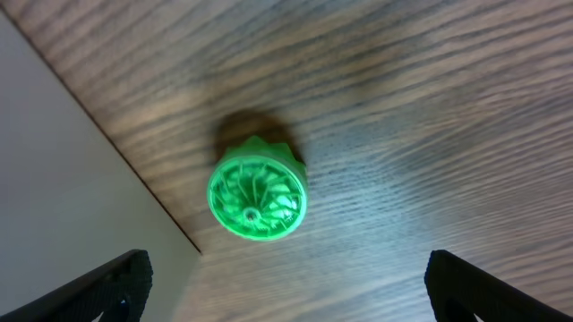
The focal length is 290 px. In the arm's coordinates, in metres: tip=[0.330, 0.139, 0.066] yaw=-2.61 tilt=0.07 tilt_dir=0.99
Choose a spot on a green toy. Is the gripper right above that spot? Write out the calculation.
Green toy: at (257, 188)
Spot straight below the gripper: (290, 187)
Error right in the image: about -0.016 m
Error up in the image: about -0.002 m
Image right, in the arm's axes = (cos(yaw), sin(yaw)) = (cos(-2.61), sin(-2.61)) = (-0.862, -0.507)
Image up, in the arm's axes = (-sin(yaw), cos(yaw)) = (0.507, -0.862)
Move = error right * image right + error up * image up = -0.016 * (-0.862, -0.507) + (-0.002) * (0.507, -0.862) = (0.013, 0.010) m
Target = tip + move = (0.330, 0.139) + (0.013, 0.010) = (0.343, 0.149) m
Distance to move = sqrt(0.013^2 + 0.010^2) = 0.016 m
Lined up (within 0.02 m)? 0.016 < 0.02, so yes
